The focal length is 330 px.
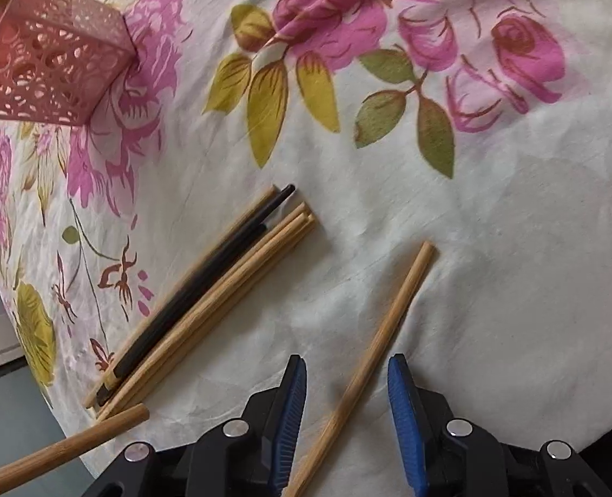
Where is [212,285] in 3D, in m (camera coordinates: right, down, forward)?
(-0.044, 0.016, 0.150)

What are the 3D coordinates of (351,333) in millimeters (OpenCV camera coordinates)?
(18, 33, 128)

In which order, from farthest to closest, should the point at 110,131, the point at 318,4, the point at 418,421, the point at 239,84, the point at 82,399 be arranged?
the point at 82,399 > the point at 110,131 > the point at 239,84 > the point at 318,4 > the point at 418,421

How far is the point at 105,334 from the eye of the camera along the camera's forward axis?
0.19 meters

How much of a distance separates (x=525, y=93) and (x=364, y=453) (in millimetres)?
166

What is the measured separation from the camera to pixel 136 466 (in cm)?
5.9

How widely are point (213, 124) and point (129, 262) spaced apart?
0.09 meters

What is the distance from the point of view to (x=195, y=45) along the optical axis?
0.15 meters

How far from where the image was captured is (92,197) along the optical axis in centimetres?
18.5

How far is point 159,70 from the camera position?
0.16 m

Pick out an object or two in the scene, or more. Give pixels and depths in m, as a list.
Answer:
- cloth (336, 323): 0.130 m

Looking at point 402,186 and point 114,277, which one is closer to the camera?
point 402,186

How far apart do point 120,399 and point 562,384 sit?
0.790ft

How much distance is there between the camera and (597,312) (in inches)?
3.50

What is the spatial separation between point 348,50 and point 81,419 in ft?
1.10

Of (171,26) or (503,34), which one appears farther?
(171,26)

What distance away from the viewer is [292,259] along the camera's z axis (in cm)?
13.5

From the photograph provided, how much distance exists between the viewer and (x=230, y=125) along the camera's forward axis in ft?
0.47
